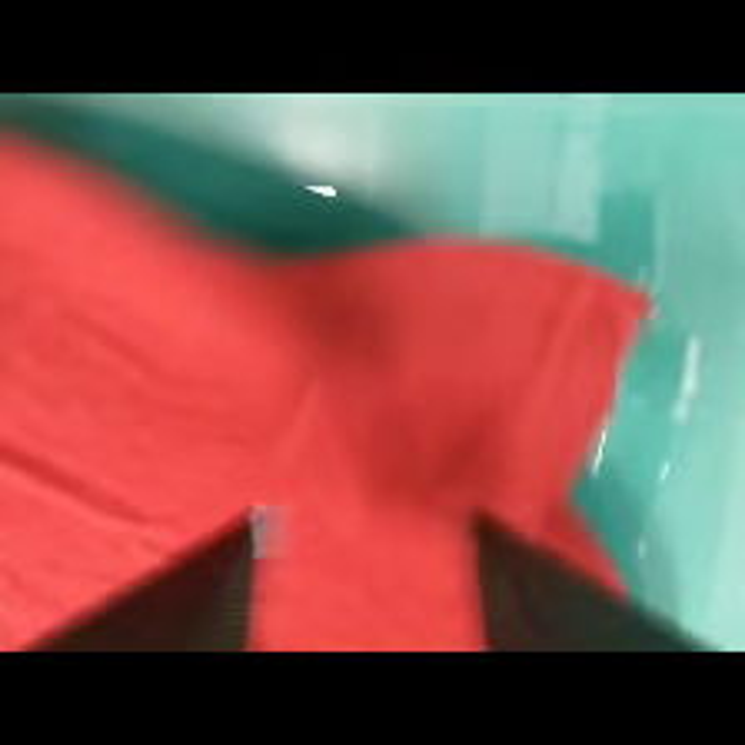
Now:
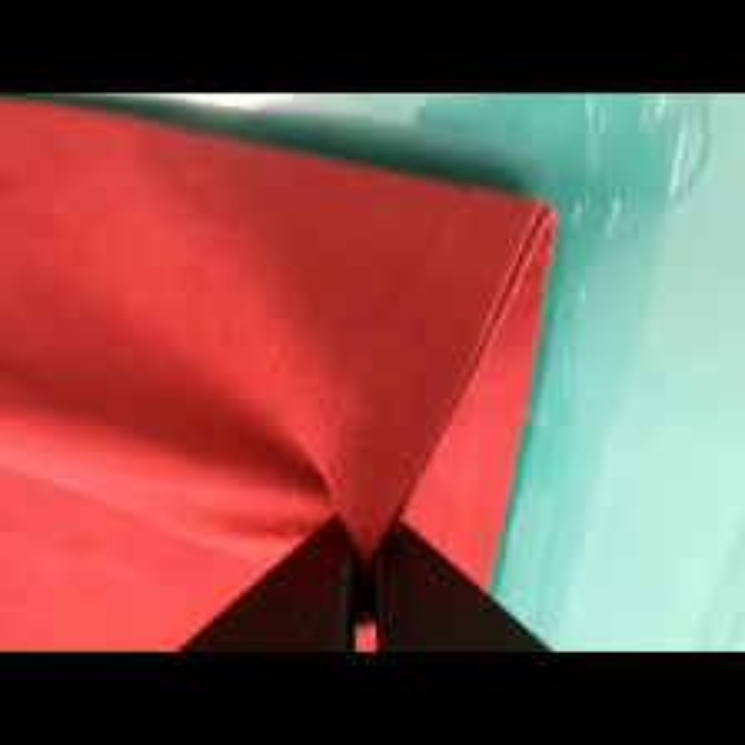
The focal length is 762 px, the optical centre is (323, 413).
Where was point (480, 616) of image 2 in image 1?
on the gripper
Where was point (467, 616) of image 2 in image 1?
on the gripper
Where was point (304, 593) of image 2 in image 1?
on the gripper
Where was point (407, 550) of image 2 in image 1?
on the gripper
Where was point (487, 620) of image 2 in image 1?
on the gripper
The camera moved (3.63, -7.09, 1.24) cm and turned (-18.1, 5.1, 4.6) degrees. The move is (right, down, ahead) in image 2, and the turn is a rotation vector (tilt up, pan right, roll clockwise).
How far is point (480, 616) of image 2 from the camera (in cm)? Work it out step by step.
Match in image 1: it moves with the camera, so can't triangulate
Estimated depth: about 11.5 cm
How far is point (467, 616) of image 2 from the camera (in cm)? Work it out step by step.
Match in image 1: it moves with the camera, so can't triangulate
Estimated depth: about 11.5 cm
